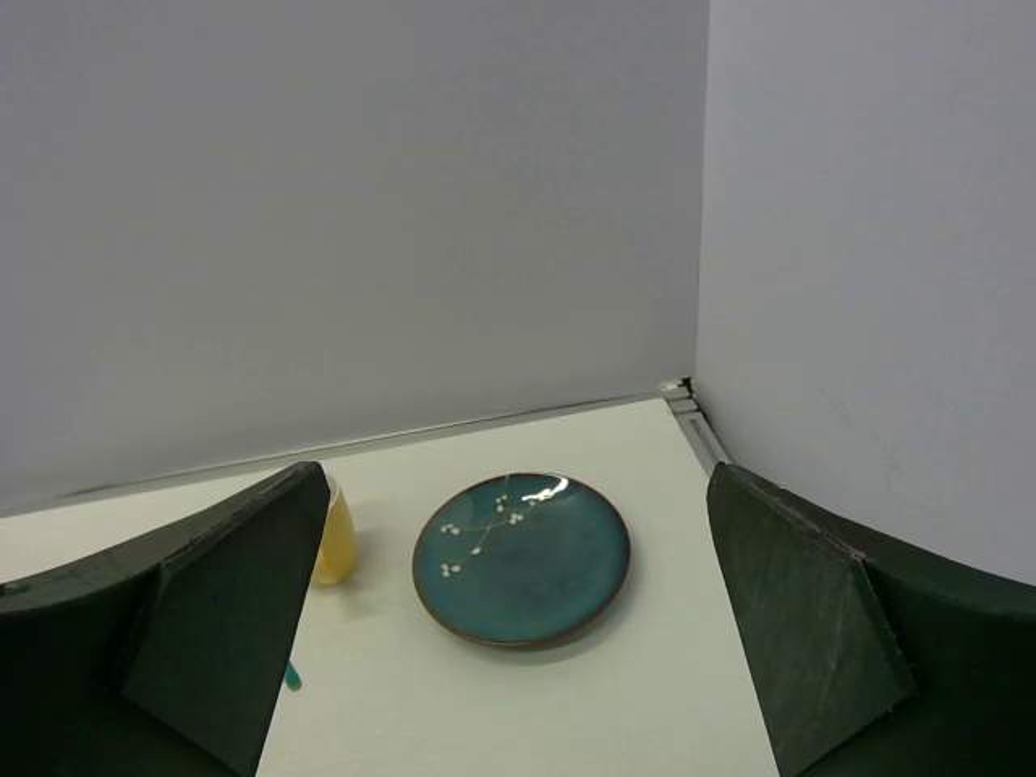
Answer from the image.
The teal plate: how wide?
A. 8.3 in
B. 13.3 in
A
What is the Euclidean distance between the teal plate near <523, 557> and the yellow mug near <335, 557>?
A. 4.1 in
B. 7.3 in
B
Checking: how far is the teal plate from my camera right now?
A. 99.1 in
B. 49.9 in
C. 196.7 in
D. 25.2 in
D
